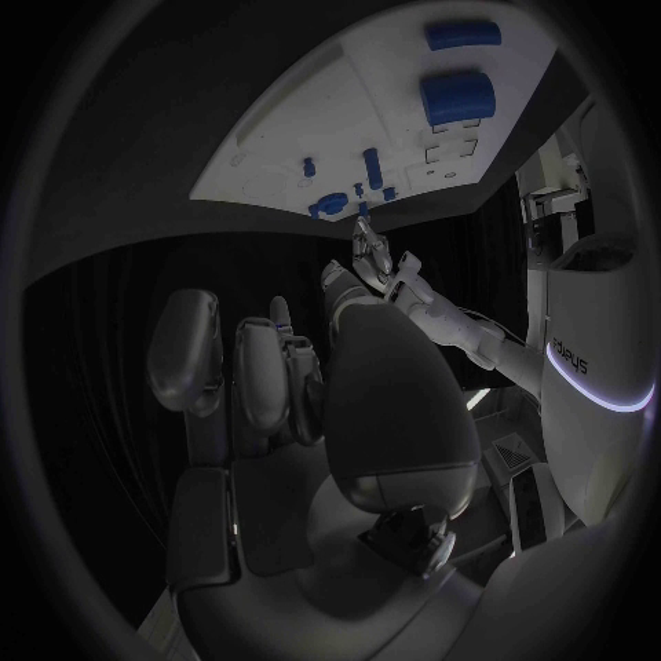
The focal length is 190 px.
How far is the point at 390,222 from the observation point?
0.628 metres

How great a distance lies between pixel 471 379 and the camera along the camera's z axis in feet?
3.823

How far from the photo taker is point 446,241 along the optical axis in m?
1.084

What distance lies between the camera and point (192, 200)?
0.195 metres

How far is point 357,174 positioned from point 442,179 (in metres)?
0.179

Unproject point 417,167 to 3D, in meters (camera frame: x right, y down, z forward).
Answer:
(0.148, -0.209, 0.232)

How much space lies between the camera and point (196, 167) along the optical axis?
0.470 feet

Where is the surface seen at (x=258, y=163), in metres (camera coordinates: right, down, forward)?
(-0.079, -0.155, 0.174)

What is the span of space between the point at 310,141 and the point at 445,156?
0.176 metres

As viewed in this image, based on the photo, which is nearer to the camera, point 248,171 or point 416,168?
point 248,171

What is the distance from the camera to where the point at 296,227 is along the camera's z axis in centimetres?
47.5

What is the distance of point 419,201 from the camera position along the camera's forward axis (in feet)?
1.391

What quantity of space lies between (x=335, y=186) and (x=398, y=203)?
0.238 metres

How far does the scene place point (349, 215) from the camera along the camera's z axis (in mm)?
462

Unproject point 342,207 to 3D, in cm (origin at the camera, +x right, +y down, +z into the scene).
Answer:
(3.3, -19.8, 34.4)

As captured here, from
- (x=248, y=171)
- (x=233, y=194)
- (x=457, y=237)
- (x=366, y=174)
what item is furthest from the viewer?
(x=457, y=237)

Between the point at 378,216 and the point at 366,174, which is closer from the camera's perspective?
the point at 366,174

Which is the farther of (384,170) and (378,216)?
(378,216)

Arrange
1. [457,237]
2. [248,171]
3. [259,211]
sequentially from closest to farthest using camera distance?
[248,171]
[259,211]
[457,237]

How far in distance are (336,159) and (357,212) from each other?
294 mm

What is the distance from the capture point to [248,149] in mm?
131

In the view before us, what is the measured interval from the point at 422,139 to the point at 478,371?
4.951 ft

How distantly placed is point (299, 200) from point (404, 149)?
0.193 metres
